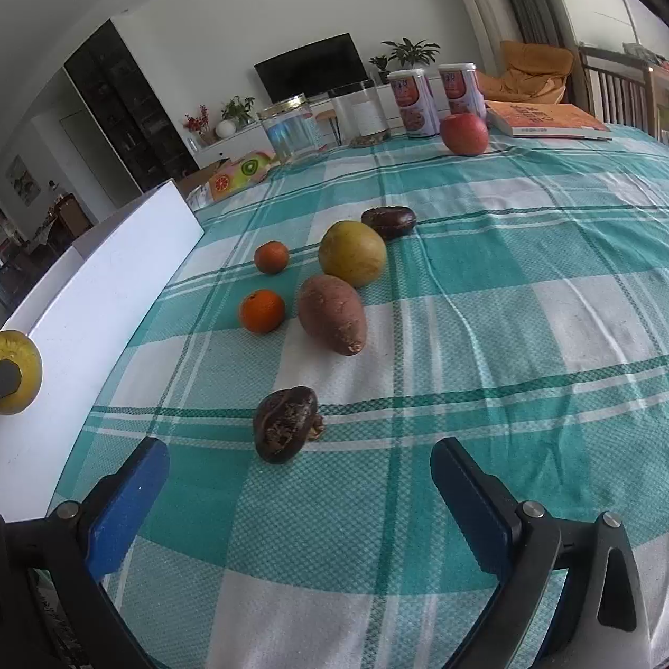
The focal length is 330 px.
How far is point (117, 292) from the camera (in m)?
0.315
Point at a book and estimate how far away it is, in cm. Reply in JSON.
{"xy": [514, 119], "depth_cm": 32.2}
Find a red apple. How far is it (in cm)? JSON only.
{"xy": [465, 135], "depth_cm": 30.0}
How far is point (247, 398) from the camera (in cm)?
21.0
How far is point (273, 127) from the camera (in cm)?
46.5
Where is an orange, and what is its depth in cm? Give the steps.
Location: (262, 309)
Opposite edges: (245, 328), (278, 295)
Apparent size = sqrt((278 - 245)^2 + (328 - 295)^2) = 47 px
True size ≈ 3.4 cm
Distance from the camera = focal length * true size / apparent size = 330 * 3.4 / 47 = 23.9 cm
